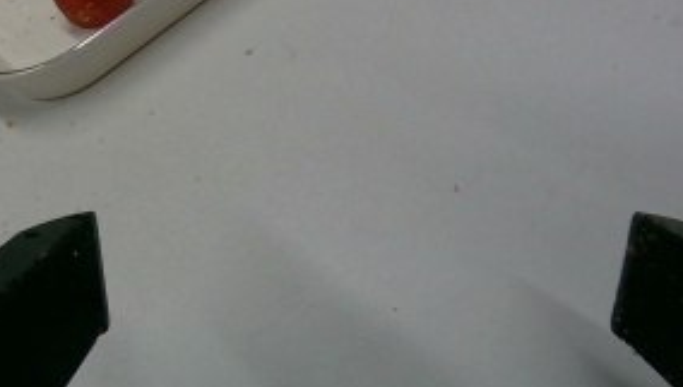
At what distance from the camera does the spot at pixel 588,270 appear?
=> 11.9 centimetres.
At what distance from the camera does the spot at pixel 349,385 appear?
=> 11.1 centimetres.
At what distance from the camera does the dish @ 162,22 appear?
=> 19.1 centimetres.
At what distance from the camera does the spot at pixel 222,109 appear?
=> 16.7 centimetres.
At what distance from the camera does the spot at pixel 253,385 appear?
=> 11.4 centimetres.
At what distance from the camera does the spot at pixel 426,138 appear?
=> 14.8 centimetres.
